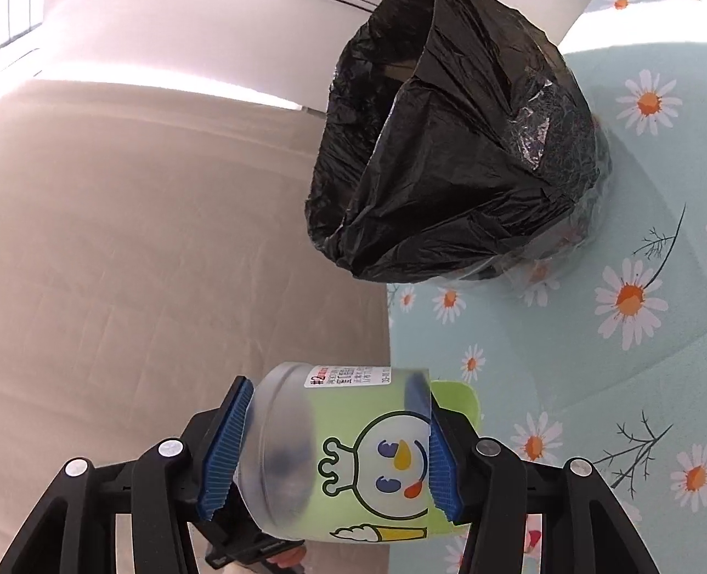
farther object (the floor seen at (106, 263) | the surface at (454, 177)): the floor seen at (106, 263)
farther object (the green frosted cup seen at (353, 461) | the surface at (274, 346)): the surface at (274, 346)
the surface at (380, 250) distance from viewpoint: 6.7 in
the surface at (246, 538) z distance from camera: 8.6 in
true distance the surface at (380, 250) to the green frosted cup seen at (353, 461): 4.2 in
camera depth of the surface at (316, 385): 4.1 in
